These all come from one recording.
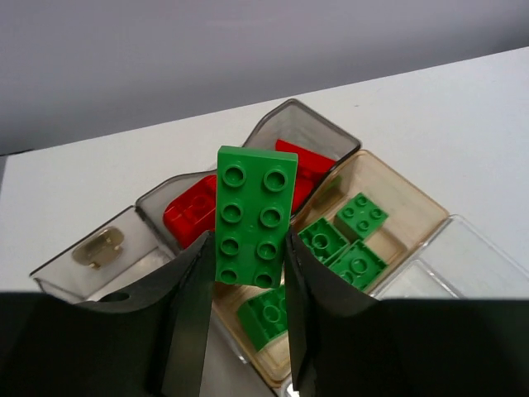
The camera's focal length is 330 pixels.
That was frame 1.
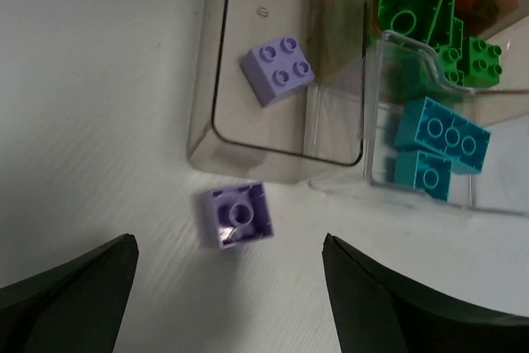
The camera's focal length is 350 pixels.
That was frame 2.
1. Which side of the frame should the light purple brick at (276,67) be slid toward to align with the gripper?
Left
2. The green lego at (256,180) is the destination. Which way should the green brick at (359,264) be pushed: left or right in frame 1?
Left
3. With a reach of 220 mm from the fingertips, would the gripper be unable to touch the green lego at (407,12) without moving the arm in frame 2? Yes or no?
No
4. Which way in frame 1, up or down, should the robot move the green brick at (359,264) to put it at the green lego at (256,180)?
Up
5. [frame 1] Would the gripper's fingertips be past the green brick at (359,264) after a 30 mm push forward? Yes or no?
No
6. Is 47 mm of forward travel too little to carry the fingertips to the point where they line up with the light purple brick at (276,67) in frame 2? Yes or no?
Yes
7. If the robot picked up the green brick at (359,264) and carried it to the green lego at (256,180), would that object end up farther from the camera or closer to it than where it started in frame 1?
Closer
